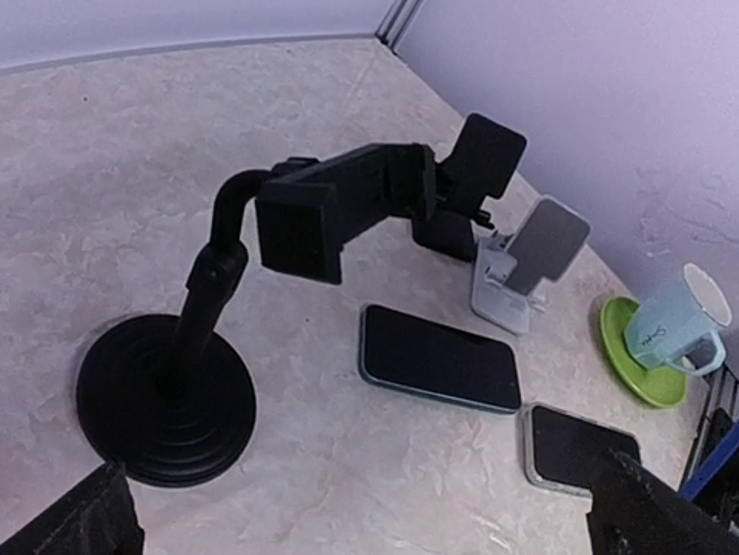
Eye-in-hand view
Along the gripper's pointing direction, would the phone near (414, 355) lie beyond a 480 millimetres advance?
1. Yes 2. No
2. No
State whether the phone near (414, 355) appears left or right of the gripper.
1. left 2. right
2. right
